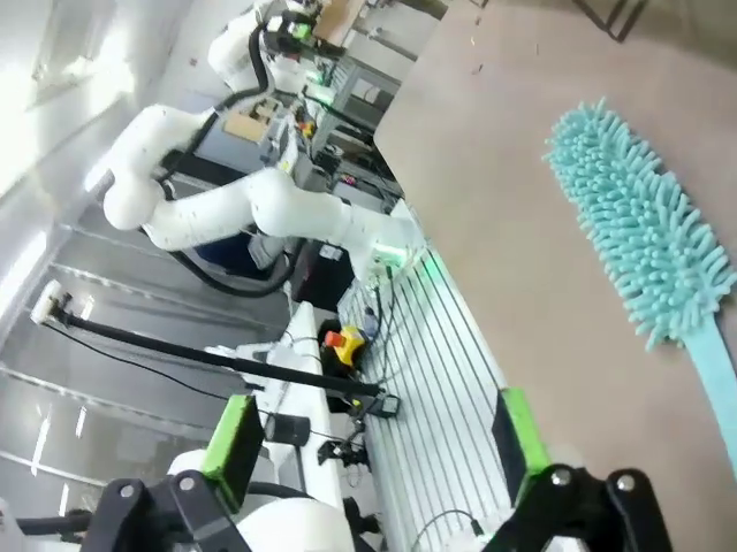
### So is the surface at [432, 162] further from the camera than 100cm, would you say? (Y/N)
N.

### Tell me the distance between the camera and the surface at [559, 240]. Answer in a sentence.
In camera coordinates, the surface at [559, 240] has a depth of 44.7cm.

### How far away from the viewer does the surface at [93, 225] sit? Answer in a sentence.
Judging by eye, the surface at [93, 225] is 356.1cm from the camera.

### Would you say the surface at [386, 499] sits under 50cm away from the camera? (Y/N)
N.

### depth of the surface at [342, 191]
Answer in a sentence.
The distance from the camera to the surface at [342, 191] is 270.4cm.

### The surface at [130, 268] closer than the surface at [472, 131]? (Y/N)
N.

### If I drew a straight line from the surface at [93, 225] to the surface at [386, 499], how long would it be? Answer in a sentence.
The straight-line distance between the surface at [93, 225] and the surface at [386, 499] is 408.4cm.

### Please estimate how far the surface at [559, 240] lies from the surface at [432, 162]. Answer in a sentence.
As the crow flies, the surface at [559, 240] to the surface at [432, 162] is 36.7cm.

